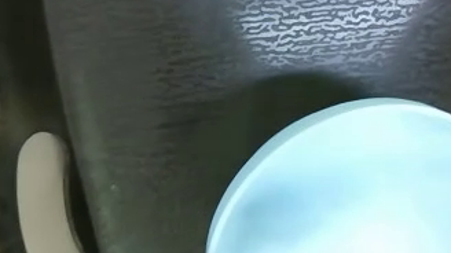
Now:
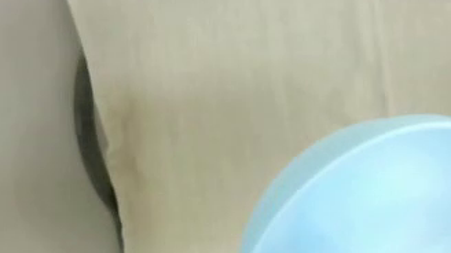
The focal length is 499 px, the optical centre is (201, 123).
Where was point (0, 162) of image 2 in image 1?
out of view
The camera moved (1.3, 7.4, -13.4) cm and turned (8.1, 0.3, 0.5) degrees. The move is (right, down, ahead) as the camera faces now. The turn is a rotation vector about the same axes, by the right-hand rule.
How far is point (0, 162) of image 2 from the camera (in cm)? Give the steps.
Match in image 1: out of view, so can't triangulate
Estimated depth ≈ 30.8 cm
